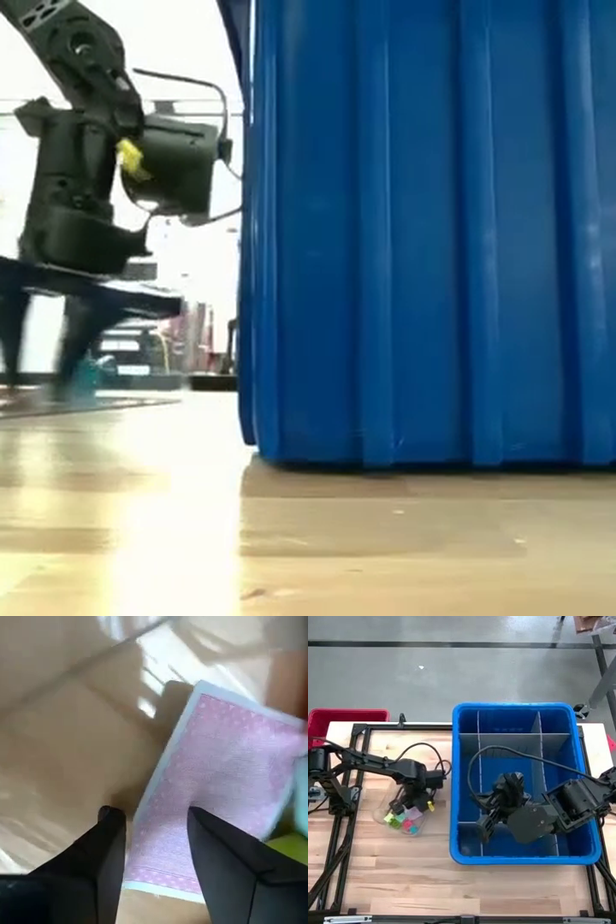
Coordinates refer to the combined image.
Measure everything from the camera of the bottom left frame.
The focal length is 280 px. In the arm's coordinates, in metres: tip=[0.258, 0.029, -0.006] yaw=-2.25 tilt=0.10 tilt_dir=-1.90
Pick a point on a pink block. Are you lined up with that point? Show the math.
Pink block: at (222, 777)
Going straight down, the gripper lands at: (159, 819)
Offset right in the image ≈ 0.025 m
Offset up in the image ≈ 0.017 m
Image right, in the arm's axes = (cos(yaw), sin(yaw)) = (cos(-2.25), sin(-2.25)) = (-0.628, -0.778)
Image up, in the arm's axes = (-sin(yaw), cos(yaw)) = (0.778, -0.628)
Move = offset right · image right + offset up · image up = 0.025 · (-0.628, -0.778) + 0.017 · (0.778, -0.628) = (-0.002, -0.030) m
New position = tip + move = (0.258, 0.029) + (-0.002, -0.030) = (0.256, -0.001) m
Distance to move = √((-0.002)² + (-0.030)²) = 0.030 m
Lined up (within 0.02 m)? 0.030 ≥ 0.02, so no
